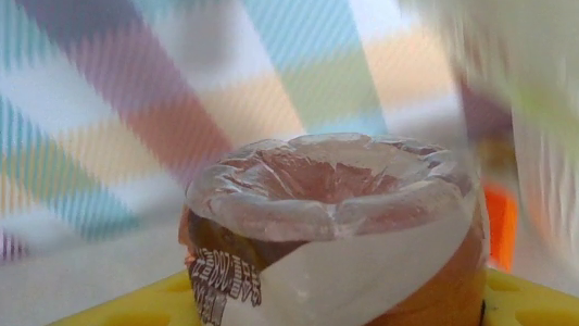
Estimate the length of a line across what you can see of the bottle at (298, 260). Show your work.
True span ~ 5.0 cm
Opposite edges: (186, 260), (485, 260)
Span in pixels = 485 - 186 = 299 px
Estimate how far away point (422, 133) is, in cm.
49.4
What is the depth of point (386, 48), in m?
0.41
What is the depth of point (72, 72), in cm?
40.2
